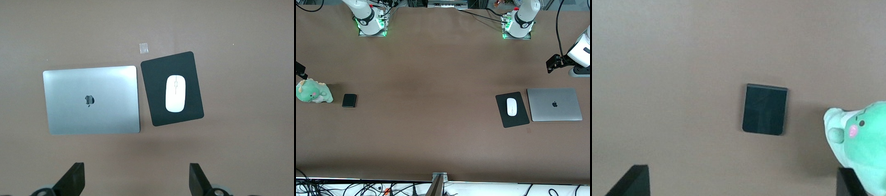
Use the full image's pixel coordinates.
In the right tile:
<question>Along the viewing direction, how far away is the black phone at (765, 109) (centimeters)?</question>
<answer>Around 56.3 cm</answer>
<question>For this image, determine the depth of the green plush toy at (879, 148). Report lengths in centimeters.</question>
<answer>Around 39.2 cm</answer>
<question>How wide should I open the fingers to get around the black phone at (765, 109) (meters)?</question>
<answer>Around 0.075 m</answer>
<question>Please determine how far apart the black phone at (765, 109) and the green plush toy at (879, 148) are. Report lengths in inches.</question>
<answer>Around 8.8 in</answer>
